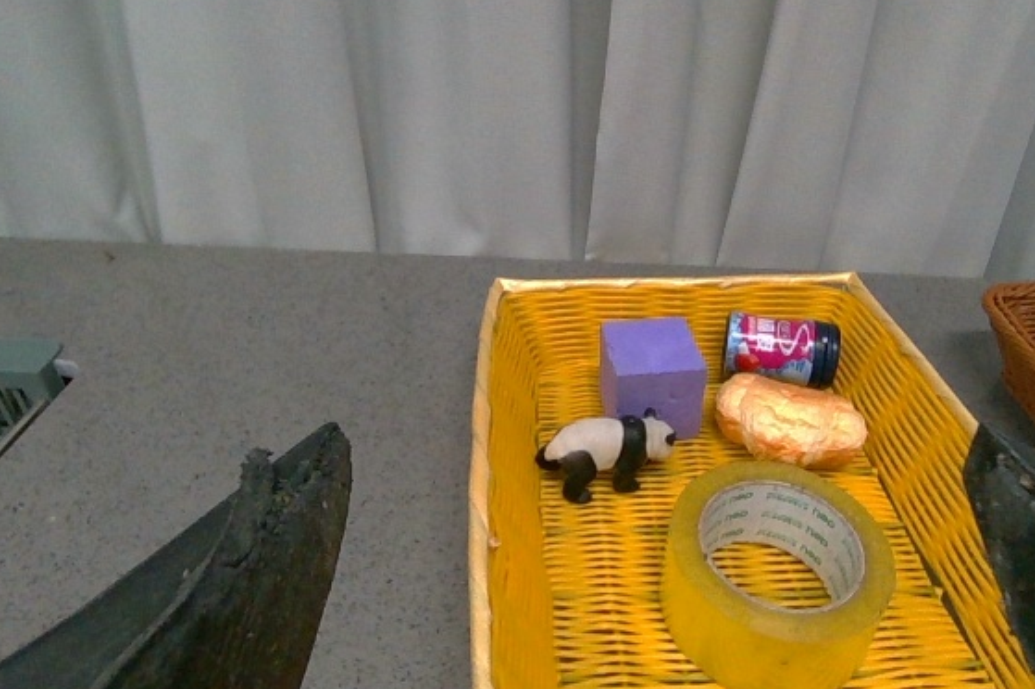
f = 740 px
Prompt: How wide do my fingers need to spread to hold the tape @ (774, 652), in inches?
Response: 4.0

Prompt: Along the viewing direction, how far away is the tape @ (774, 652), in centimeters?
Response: 33.1

